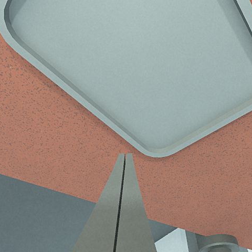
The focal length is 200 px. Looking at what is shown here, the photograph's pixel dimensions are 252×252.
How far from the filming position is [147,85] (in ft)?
0.708

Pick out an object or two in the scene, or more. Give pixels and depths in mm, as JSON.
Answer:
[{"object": "tray", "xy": [148, 62], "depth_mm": 200}]

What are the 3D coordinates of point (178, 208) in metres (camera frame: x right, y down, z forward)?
(0.097, 0.152, 0.372)

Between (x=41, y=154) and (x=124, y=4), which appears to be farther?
(x=41, y=154)

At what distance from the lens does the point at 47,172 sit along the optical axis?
1.053 feet

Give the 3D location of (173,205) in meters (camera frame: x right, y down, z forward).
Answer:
(0.086, 0.143, 0.366)

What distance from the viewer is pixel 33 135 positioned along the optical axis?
27.4 centimetres

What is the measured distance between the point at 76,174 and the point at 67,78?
0.162 m

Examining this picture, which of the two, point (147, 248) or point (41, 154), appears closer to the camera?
point (147, 248)

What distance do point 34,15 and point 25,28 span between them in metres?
0.015

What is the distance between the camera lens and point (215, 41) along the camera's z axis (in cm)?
18.3

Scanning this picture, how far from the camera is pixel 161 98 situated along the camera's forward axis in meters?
0.224

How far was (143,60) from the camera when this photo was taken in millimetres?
199

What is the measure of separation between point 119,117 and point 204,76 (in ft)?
0.344

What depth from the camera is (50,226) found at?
240.5 cm

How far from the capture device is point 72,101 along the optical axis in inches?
9.33

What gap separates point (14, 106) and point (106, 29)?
143mm
